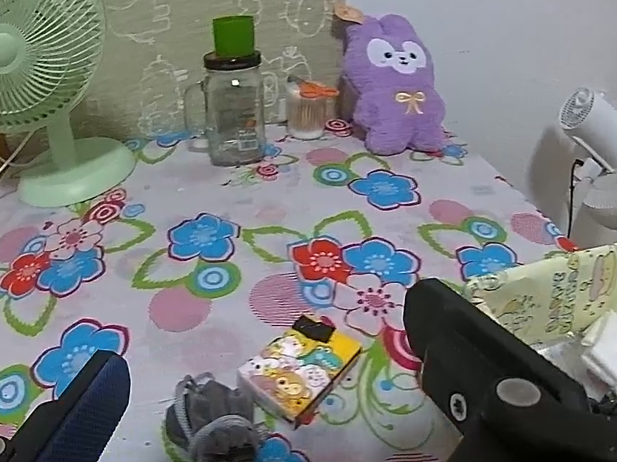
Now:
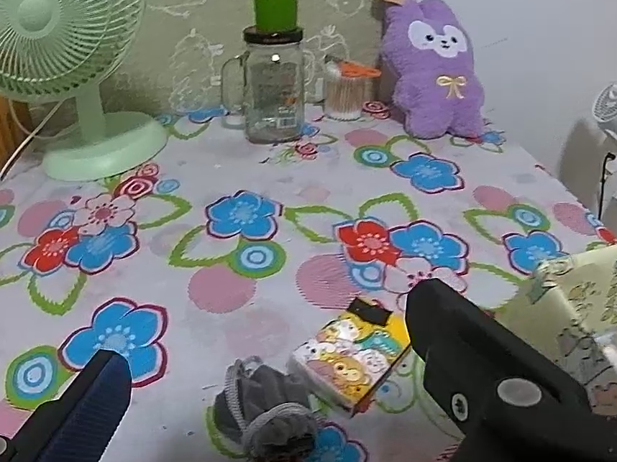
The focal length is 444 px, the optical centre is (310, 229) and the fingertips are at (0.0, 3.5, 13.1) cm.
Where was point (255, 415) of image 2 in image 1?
[200, 426]
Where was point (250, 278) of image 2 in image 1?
[206, 298]
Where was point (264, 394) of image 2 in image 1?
[210, 407]
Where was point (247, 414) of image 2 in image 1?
[194, 425]
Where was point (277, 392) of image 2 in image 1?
[221, 405]
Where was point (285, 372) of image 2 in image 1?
[232, 387]
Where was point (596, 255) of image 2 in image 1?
[531, 269]
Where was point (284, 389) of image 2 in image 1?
[228, 403]
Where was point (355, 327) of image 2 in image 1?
[299, 343]
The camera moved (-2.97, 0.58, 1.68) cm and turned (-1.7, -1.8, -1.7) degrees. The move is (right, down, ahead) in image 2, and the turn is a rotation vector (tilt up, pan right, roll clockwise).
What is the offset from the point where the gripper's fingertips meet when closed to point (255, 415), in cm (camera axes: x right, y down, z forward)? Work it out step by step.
Same point in image 1: (200, 426)
Lens distortion: too large to triangulate
Depth by eye ≈ 21.9 cm
Right of the camera ≈ -2.9 cm
Down from the camera ≈ 9.9 cm
Offset = (right, down, depth) - fingertips = (-2.9, 9.9, 21.9) - (0.0, 3.5, 13.1) = (-2.9, 6.4, 8.8) cm
Is that point where the fingertips would close? no
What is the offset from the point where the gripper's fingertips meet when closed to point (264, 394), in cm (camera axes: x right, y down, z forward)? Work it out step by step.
Same point in image 1: (210, 407)
Lens distortion: too large to triangulate
Depth by eye ≈ 23.2 cm
Right of the camera ≈ -2.5 cm
Down from the camera ≈ 9.1 cm
Offset = (right, down, depth) - fingertips = (-2.5, 9.1, 23.2) - (0.0, 3.5, 13.1) = (-2.5, 5.6, 10.1) cm
Is that point where the fingertips would close? no
